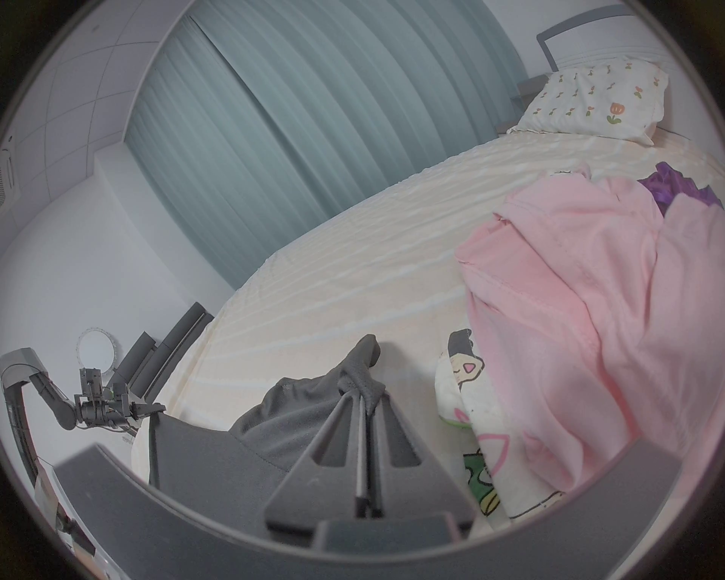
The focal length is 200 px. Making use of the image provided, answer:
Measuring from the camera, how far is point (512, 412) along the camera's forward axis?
0.064m

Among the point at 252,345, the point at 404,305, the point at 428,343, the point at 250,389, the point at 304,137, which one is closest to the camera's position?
the point at 428,343

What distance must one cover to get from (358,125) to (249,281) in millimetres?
1155

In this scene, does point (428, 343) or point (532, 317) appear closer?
point (532, 317)

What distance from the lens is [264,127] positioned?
1015 mm

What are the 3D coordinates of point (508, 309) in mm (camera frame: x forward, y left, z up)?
(85, -75, -10)

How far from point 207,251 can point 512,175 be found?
101.61 inches

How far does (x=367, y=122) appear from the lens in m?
0.948

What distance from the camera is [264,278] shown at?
83.8 cm

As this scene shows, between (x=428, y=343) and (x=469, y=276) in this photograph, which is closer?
(x=469, y=276)

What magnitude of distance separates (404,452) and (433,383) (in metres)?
0.103

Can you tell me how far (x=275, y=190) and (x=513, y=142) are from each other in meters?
1.501

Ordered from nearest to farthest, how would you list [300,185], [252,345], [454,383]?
[454,383]
[252,345]
[300,185]

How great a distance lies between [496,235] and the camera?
11.0 cm

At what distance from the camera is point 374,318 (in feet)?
0.782

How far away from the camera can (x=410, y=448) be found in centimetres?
5.1

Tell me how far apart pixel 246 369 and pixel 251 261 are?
185.9cm

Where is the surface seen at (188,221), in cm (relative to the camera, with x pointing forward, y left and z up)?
(159.3, 186.2, 73.4)

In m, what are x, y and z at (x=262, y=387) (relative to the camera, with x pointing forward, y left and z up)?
(0.251, 0.146, -0.142)

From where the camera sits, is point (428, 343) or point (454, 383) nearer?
point (454, 383)

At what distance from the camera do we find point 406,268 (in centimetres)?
28.2

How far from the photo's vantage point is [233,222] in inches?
61.44

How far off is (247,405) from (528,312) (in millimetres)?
333
